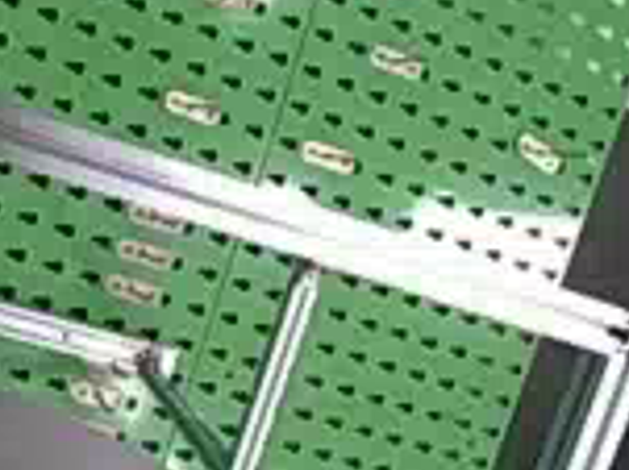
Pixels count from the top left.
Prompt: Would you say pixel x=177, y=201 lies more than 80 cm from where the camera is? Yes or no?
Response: No

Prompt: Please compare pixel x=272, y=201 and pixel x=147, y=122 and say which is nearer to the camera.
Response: Pixel x=272, y=201

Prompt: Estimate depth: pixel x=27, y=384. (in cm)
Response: 112.7 cm

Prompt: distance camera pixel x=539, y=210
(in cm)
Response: 138.0 cm

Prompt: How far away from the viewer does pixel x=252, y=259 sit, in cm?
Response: 122.4 cm

